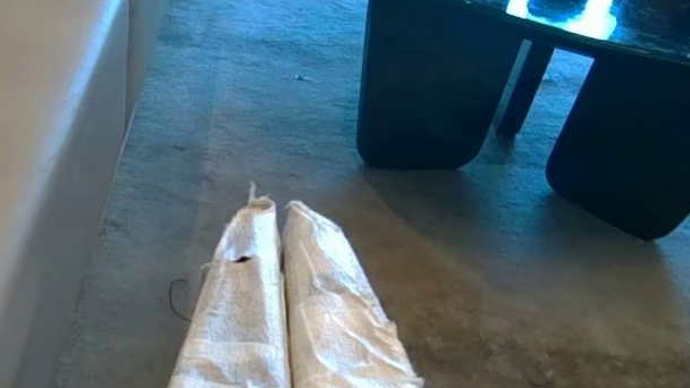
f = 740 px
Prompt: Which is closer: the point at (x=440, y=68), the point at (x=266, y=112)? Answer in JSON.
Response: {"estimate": "point at (x=440, y=68)"}

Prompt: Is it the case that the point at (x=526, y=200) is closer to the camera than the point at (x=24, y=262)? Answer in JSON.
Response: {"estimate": false}

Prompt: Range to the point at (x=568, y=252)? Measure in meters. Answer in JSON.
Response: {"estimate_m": 1.32}

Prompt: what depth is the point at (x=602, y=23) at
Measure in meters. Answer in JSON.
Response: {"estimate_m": 0.97}

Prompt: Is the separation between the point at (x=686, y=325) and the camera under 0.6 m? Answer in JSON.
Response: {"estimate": false}

